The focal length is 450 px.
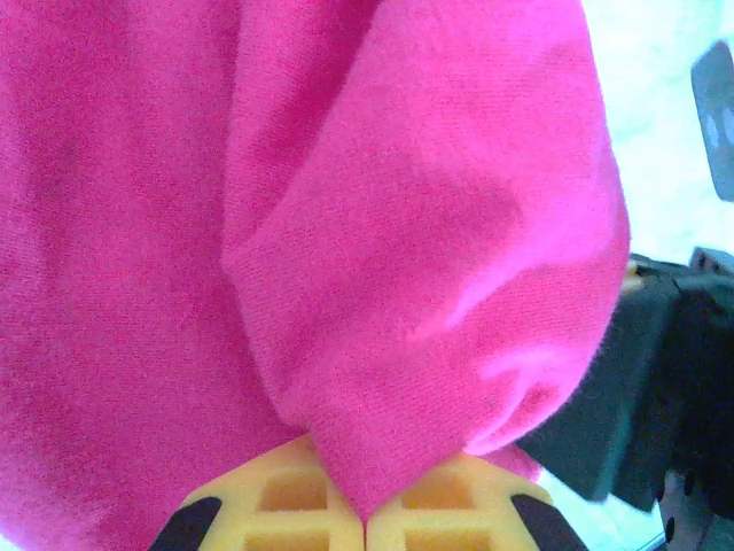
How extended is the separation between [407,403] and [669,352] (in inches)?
2.84

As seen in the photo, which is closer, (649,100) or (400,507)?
(400,507)

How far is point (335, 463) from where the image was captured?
0.228 feet

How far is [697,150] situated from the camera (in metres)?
0.411

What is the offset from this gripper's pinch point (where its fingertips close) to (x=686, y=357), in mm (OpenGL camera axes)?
(75, 16, -11)

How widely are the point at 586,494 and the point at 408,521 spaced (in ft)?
0.266

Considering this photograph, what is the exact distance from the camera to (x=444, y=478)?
0.230ft

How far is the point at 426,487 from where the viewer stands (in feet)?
0.231

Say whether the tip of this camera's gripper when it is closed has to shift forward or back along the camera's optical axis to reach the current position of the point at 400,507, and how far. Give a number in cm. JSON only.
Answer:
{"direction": "back", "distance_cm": 3.2}

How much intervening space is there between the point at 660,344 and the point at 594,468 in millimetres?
36

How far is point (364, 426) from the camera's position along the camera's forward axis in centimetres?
7.1

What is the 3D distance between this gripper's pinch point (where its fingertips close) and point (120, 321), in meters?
0.087

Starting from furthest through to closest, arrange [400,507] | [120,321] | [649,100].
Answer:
[649,100]
[120,321]
[400,507]

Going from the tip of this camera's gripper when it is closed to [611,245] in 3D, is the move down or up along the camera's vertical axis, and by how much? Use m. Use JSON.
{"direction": "up", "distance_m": 0.042}

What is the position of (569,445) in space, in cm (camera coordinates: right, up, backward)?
(5.4, -4.4, -11.6)

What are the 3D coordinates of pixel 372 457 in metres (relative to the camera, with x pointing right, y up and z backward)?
(0.002, -0.027, -0.068)

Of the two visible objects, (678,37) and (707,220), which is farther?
(707,220)

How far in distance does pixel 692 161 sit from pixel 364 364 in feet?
1.520

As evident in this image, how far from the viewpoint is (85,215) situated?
0.442 ft

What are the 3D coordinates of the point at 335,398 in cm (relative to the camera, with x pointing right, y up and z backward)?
(-0.4, -2.0, -7.4)

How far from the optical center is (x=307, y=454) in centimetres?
7.5

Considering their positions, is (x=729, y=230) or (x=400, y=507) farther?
(x=729, y=230)

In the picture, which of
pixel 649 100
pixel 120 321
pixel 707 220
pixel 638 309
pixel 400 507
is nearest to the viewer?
pixel 400 507

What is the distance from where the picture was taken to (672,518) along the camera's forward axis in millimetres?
114

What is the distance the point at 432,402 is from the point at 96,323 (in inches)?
4.29

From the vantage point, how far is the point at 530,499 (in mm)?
61
